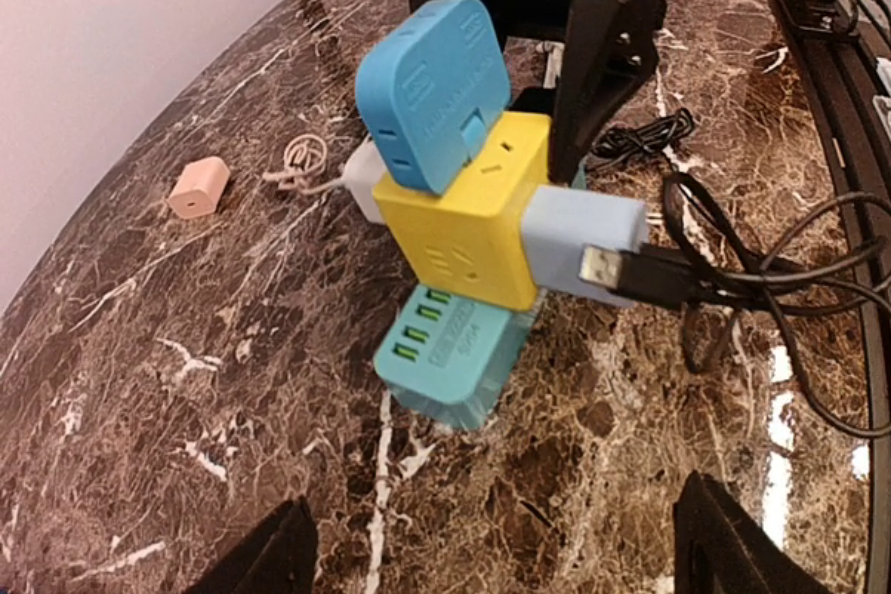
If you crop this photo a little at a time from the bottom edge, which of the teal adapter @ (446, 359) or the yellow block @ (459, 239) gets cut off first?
The teal adapter

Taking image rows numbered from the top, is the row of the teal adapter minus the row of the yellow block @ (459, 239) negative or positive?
Positive

